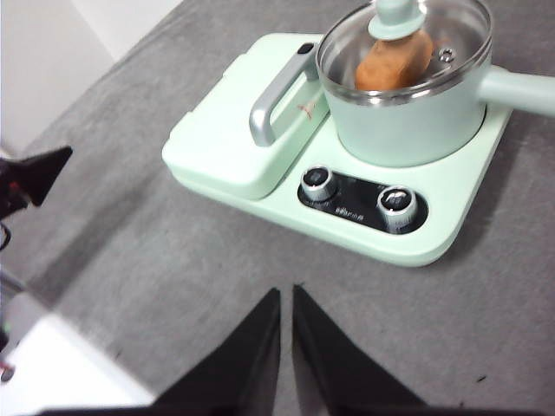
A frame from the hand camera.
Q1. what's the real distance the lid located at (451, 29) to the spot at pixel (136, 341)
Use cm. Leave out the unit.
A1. 44.7

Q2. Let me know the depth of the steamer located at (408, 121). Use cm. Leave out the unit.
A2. 34.5

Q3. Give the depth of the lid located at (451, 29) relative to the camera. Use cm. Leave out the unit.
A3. 35.7

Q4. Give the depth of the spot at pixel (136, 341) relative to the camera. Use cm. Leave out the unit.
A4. 43.1

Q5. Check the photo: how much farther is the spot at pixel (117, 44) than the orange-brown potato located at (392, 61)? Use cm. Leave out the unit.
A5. 107.5

